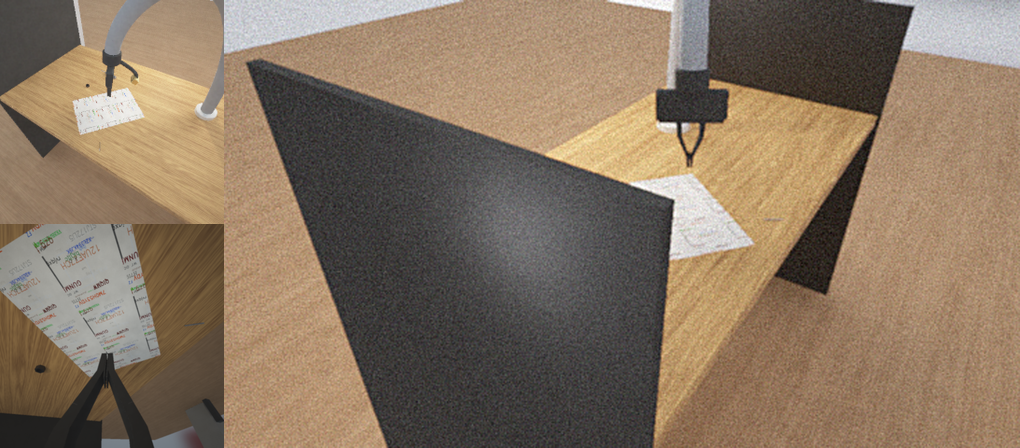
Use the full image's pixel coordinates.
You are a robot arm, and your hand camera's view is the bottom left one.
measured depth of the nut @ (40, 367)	27.2 centimeters
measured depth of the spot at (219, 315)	21.0 centimeters
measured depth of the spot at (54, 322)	20.8 centimeters
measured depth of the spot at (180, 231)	13.5 centimeters
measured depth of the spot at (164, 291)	17.9 centimeters
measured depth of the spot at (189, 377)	165.6 centimeters
